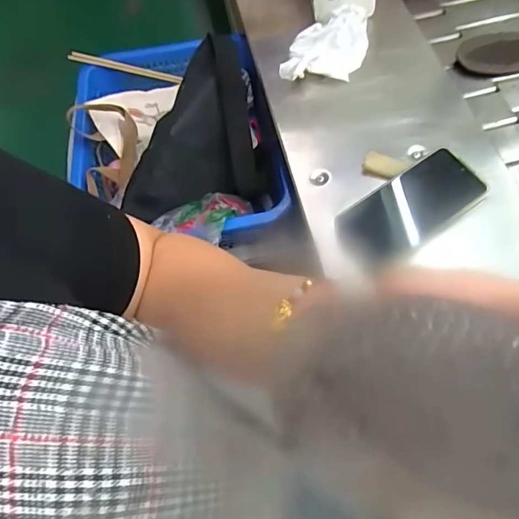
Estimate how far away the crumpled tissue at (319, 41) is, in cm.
58.1
